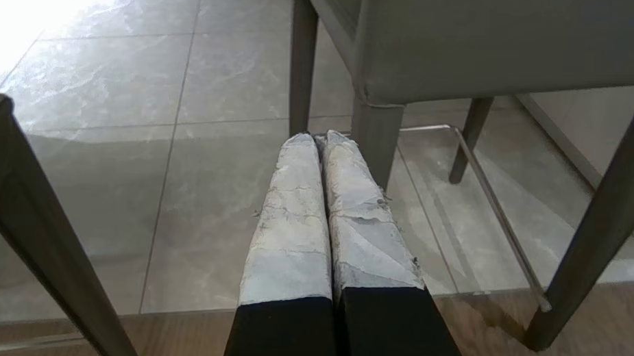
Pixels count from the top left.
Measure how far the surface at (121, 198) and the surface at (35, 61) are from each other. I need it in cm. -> About 85.2 cm.
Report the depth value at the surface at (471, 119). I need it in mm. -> About 975 mm.
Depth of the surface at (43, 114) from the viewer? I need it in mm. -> About 1259 mm.
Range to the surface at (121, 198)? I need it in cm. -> About 102.7 cm.
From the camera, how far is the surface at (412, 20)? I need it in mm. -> About 348 mm.
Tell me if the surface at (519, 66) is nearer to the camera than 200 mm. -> No.
